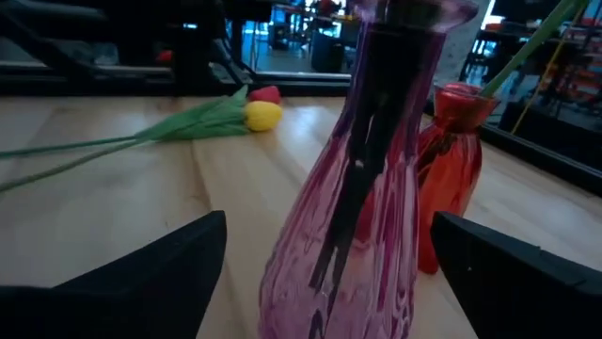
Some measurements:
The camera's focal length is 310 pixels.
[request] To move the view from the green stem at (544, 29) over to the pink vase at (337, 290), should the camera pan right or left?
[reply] Left
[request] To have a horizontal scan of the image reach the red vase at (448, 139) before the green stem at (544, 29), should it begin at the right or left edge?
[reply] Left
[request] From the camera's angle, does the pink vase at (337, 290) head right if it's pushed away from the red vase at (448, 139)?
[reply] No
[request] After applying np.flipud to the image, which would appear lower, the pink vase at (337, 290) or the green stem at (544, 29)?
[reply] The green stem
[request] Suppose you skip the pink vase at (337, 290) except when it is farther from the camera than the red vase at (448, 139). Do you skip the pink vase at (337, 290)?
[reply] Yes
